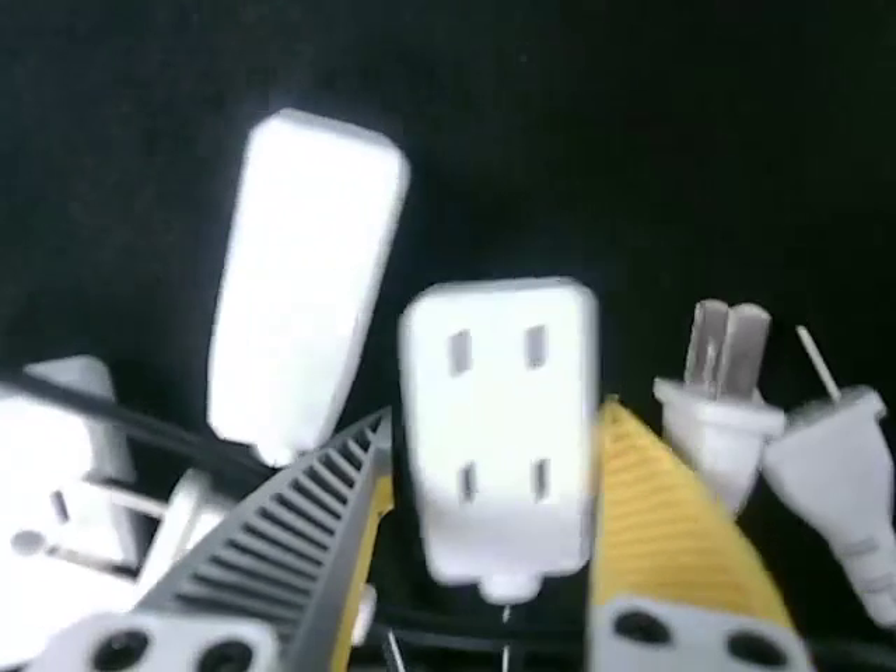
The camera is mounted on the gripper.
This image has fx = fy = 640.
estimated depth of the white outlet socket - 102 mm.
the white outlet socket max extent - 56 mm.
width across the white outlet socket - 30 mm.
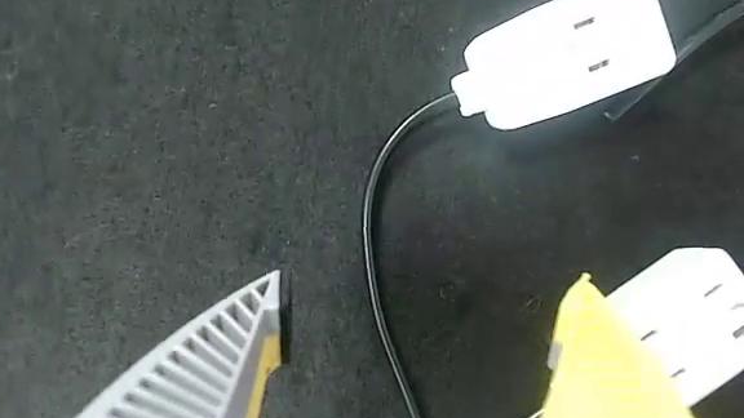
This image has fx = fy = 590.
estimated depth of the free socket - 157 mm.
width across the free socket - 29 mm.
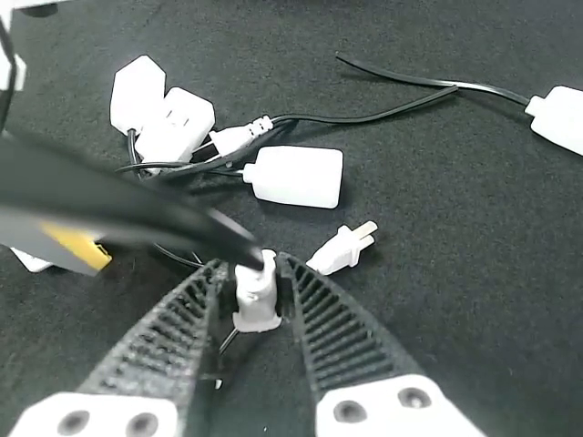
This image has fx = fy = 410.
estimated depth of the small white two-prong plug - 120 mm.
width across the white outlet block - 32 mm.
